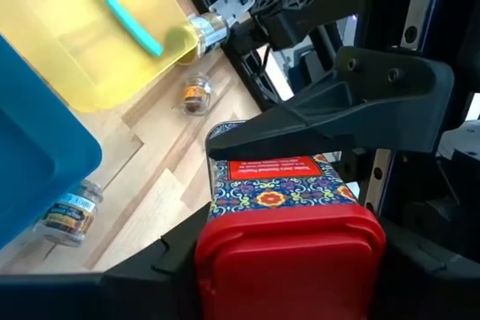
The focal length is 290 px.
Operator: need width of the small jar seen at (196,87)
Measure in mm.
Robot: Maybe 38 millimeters.
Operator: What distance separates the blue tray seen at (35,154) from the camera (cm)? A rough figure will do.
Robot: I'd estimate 27 centimeters.
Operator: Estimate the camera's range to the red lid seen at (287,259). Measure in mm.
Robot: That's 66 millimeters.
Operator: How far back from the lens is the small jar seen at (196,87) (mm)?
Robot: About 430 millimeters from the camera.
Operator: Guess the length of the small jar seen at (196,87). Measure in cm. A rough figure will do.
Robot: Probably 6 centimeters.
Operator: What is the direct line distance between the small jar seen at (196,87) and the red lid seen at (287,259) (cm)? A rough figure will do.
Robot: I get 40 centimeters.
